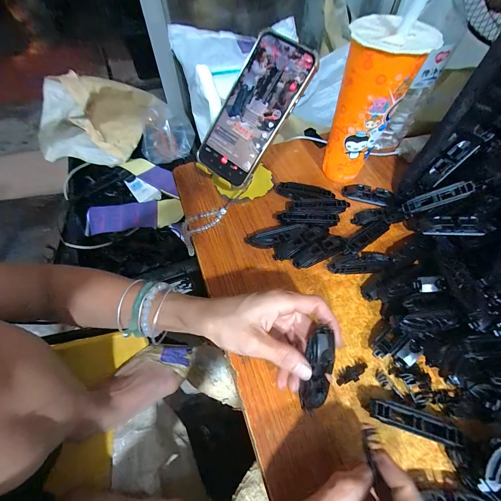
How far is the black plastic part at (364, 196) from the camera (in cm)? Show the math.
Opposite edges: (342, 188), (391, 200)
True size across the line of sight ≈ 7.4 cm
Size in pixels = √((391 - 342)² + (200 - 188)²) = 50 px
Focal length ≈ 250 px
Distance from the camera = focal length × true size / size in pixels = 250 × 7.4 / 50 = 37.0 cm
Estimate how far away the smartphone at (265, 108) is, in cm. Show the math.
Opposite edges: (295, 40), (222, 178)
True size across the line of sight ≈ 19.0 cm
Size in pixels = √((295 - 222)² + (178 - 40)²) = 156 px
Distance from the camera = focal length × true size / size in pixels = 250 × 19.0 / 156 = 30.4 cm
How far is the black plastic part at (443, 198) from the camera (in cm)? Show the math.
Opposite edges: (401, 210), (476, 185)
True size across the line of sight ≈ 10.0 cm
Size in pixels = √((476 - 401)² + (210 - 185)²) = 79 px
Distance from the camera = focal length × true size / size in pixels = 250 × 10.0 / 79 = 31.6 cm
